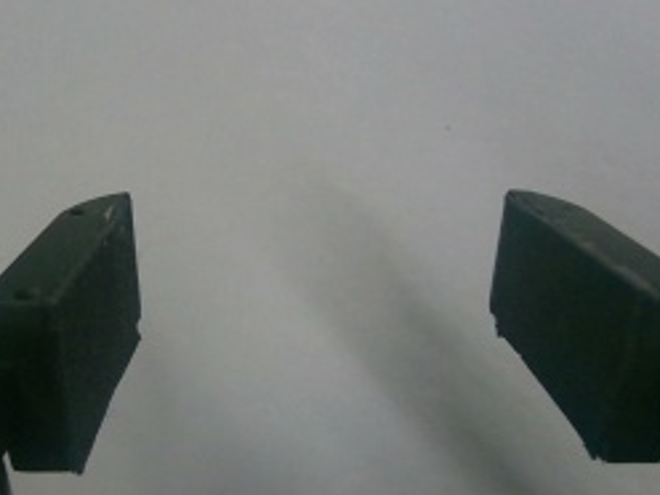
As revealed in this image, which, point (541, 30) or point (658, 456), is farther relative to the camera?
point (541, 30)

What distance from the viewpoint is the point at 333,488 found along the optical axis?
127 millimetres

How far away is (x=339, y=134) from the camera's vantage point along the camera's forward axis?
163 mm

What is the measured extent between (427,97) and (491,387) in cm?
8.0

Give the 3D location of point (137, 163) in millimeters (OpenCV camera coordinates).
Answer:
(-58, -25, 170)

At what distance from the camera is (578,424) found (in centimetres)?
8.6

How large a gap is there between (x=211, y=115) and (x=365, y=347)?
0.084 m

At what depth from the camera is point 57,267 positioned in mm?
72

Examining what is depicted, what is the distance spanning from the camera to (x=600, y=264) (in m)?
0.081

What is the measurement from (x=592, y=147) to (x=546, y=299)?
0.074m

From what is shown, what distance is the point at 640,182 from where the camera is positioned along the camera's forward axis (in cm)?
14.5

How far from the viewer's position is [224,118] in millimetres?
170

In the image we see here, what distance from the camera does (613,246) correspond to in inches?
3.32

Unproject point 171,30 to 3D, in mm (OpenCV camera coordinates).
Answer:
(-53, -72, 187)

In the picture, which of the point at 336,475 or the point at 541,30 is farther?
the point at 541,30

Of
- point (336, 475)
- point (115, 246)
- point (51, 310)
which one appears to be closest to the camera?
point (51, 310)

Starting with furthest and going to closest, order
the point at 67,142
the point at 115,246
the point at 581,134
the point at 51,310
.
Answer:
the point at 67,142
the point at 581,134
the point at 115,246
the point at 51,310

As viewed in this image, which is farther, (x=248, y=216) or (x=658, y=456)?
(x=248, y=216)

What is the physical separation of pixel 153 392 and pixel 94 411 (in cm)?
6.9

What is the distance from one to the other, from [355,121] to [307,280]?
4.8 centimetres

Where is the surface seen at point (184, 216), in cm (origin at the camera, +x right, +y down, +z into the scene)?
(-4.1, -0.9, 16.2)

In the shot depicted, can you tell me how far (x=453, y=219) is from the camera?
150 mm

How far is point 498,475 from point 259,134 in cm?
10.6
